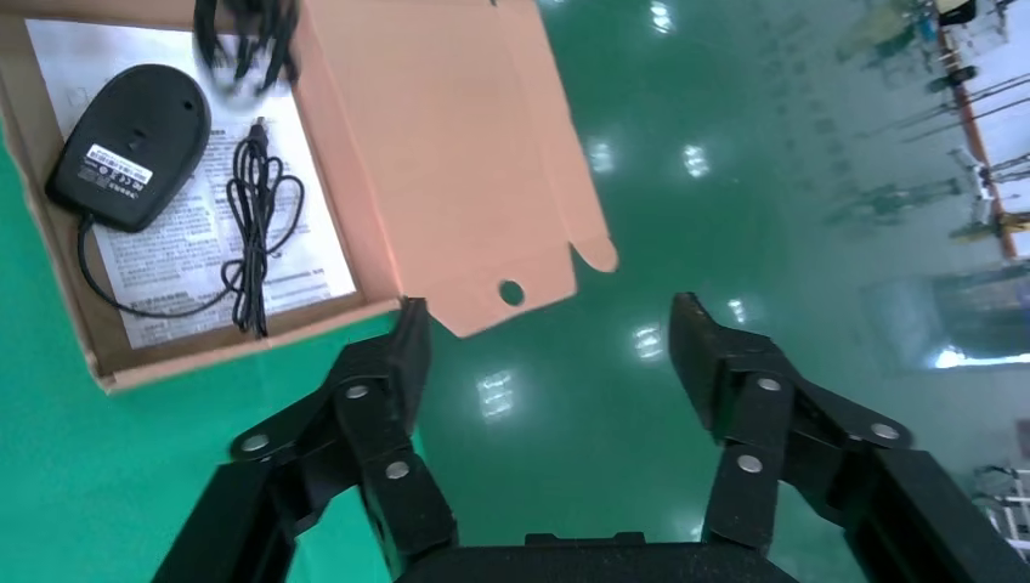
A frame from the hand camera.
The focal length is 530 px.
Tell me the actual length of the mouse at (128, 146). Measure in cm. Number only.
10.8

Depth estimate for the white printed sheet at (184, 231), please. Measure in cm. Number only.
34.2

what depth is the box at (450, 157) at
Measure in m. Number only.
0.422

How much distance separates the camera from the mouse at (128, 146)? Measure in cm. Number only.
31.4

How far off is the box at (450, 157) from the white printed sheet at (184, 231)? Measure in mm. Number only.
194

